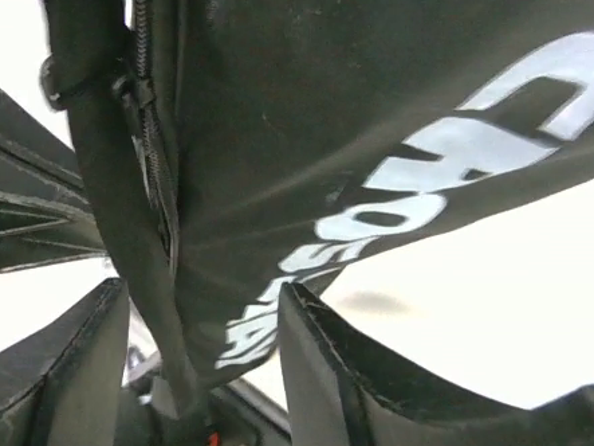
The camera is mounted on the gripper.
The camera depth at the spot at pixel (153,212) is 16.7 centimeters.
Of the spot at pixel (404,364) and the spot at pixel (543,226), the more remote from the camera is the spot at pixel (543,226).
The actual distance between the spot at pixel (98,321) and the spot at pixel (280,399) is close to 42.5 centimeters.
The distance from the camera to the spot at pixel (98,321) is 10.4 centimeters.
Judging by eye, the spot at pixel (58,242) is 21.0 centimeters from the camera.
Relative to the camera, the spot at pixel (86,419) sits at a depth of 9.3 centimeters.
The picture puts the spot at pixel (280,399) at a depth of 50.7 centimeters.
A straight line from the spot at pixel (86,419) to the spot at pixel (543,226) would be 27.6 centimeters long.
